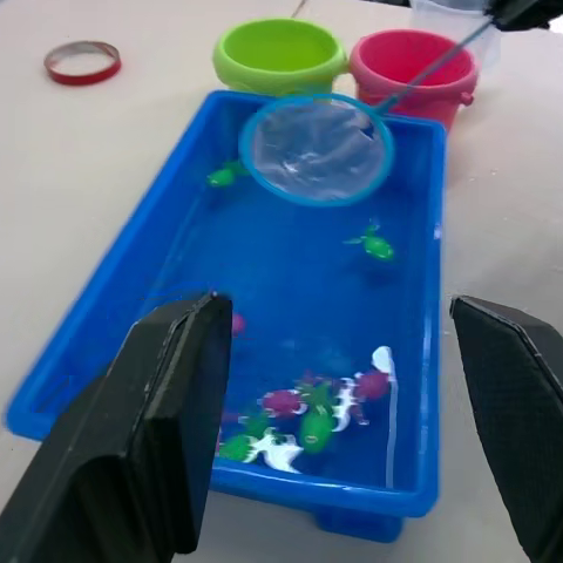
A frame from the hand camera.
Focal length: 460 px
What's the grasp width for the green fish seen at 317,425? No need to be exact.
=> Looks like 2 centimetres.
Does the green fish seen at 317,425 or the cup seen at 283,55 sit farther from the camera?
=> It would be the cup.
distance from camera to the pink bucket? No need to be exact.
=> It's roughly 43 centimetres from the lens.
